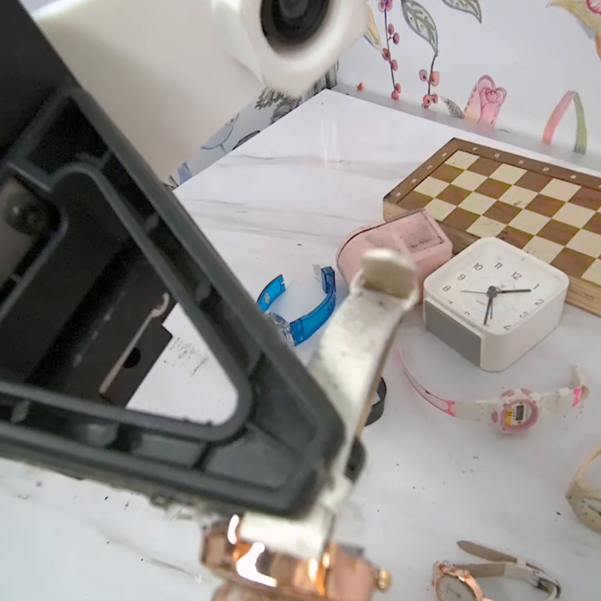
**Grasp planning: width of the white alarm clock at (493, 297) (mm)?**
Approximately 94mm.

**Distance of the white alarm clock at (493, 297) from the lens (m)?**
Approximately 0.394m.

